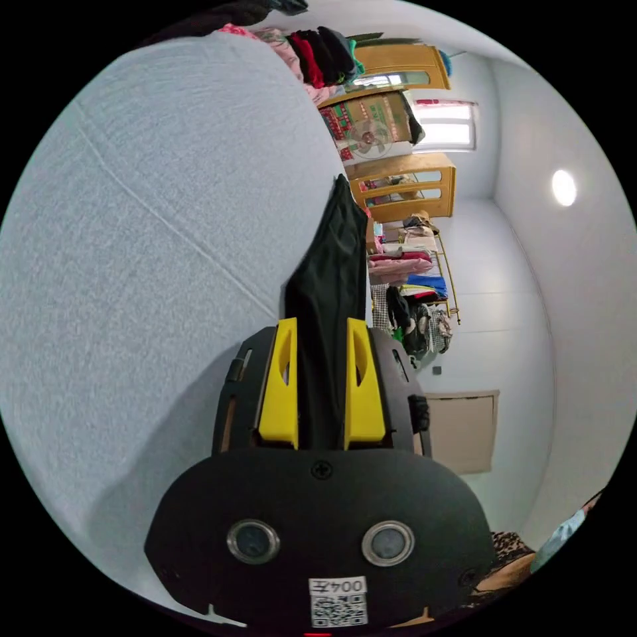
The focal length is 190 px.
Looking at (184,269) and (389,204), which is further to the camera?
(389,204)

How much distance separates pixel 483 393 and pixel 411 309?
4.512 ft

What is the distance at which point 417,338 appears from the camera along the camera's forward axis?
1.784 metres

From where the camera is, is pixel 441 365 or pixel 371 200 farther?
pixel 371 200

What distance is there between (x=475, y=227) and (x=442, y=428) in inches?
121.81

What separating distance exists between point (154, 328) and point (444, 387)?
8.171 ft

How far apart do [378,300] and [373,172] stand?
236.2 centimetres

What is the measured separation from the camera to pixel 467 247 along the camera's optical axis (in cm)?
222.2

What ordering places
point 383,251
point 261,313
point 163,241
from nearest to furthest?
point 163,241, point 261,313, point 383,251

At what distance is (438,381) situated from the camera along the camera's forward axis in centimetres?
193.9

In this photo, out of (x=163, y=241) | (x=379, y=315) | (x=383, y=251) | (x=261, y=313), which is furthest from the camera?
(x=383, y=251)

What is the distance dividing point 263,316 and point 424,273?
97.77 inches

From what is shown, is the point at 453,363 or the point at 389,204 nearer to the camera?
the point at 453,363

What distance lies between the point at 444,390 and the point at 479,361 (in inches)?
22.72

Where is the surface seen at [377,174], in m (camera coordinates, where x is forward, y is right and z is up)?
(2.288, 0.865, 2.342)

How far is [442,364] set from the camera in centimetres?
197.6

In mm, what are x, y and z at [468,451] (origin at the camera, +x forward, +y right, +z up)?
(1459, 1691, -1466)

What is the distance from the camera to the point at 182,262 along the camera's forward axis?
118 millimetres

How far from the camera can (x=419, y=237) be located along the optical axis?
7.247 feet

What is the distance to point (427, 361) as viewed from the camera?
2.072 meters

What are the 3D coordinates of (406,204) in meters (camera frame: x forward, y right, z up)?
(2.556, 1.399, 2.004)

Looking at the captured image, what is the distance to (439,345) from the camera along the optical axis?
1.765 m

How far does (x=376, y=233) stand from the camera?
216.0 cm
